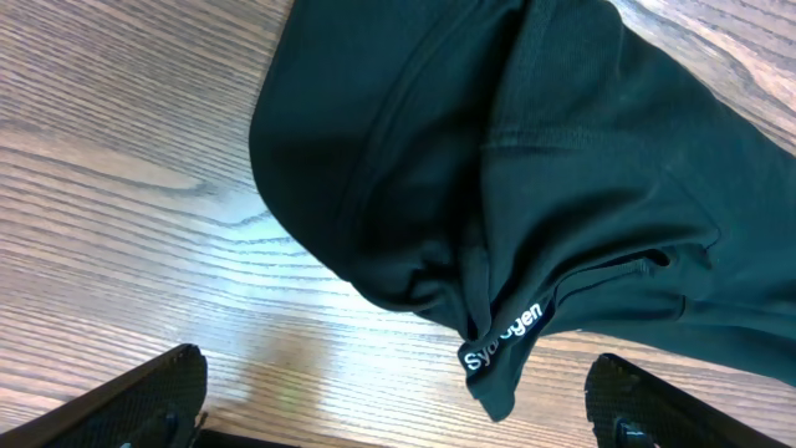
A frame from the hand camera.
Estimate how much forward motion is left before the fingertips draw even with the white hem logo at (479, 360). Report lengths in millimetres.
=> I'd say 88 millimetres.
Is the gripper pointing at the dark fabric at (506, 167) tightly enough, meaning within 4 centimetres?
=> no
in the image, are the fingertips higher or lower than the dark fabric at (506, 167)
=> In the image, the fingertips appear lower than the dark fabric at (506, 167).
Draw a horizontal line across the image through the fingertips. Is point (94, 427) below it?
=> Yes.
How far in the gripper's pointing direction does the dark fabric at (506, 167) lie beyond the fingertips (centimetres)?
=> Approximately 10.8 centimetres.
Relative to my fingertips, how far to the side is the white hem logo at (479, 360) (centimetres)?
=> Just about 4.3 centimetres right.
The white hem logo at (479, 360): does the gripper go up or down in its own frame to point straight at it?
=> Go down.
